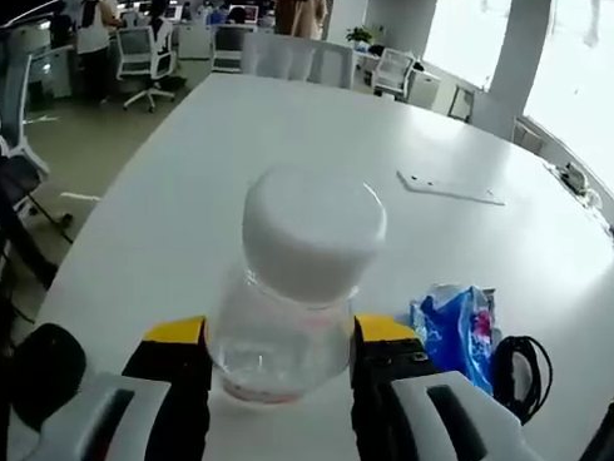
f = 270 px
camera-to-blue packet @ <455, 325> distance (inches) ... 7.9
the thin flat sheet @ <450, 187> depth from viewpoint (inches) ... 18.1
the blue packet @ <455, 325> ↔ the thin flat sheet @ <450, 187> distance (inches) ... 13.5
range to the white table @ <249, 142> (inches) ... 16.7
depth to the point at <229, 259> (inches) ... 9.8
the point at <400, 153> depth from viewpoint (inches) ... 20.4
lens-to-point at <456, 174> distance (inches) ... 20.3
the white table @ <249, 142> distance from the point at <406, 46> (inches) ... 198.6
